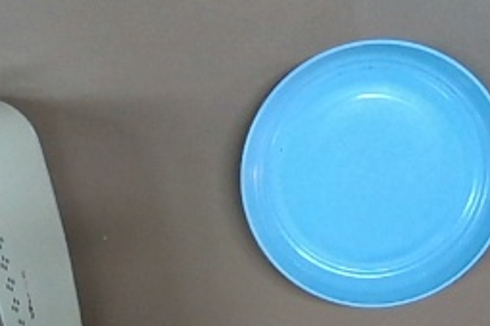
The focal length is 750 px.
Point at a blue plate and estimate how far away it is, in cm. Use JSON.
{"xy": [377, 148], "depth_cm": 55.6}
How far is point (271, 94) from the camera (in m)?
0.534
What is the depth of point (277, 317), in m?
0.597
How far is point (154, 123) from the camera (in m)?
0.562
